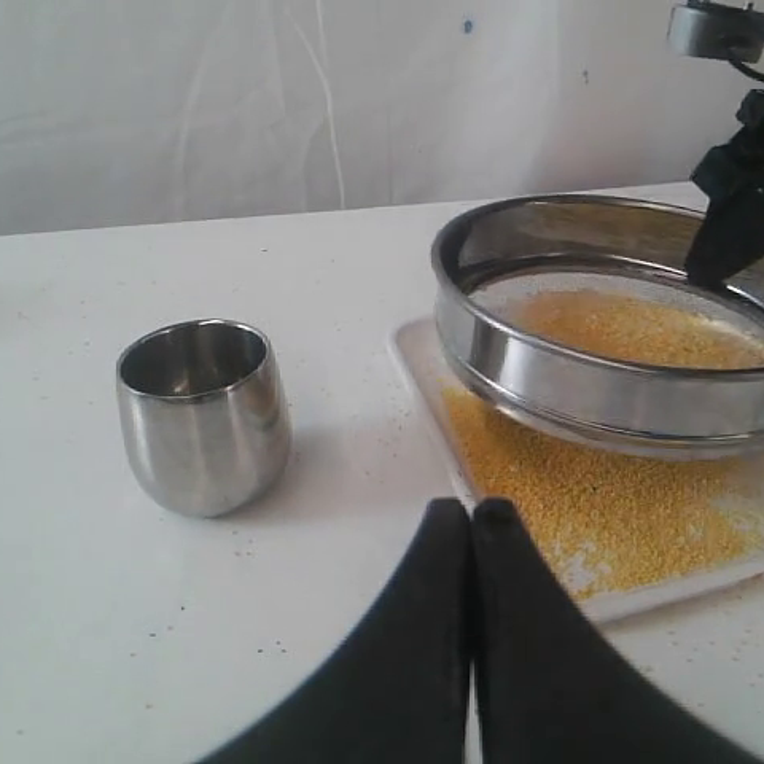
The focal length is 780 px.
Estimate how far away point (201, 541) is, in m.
0.36
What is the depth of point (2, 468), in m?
0.41
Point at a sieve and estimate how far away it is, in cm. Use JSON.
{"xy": [502, 253], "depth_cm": 46.6}
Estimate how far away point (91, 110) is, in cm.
71.0
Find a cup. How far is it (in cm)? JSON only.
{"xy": [180, 457], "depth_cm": 34.2}
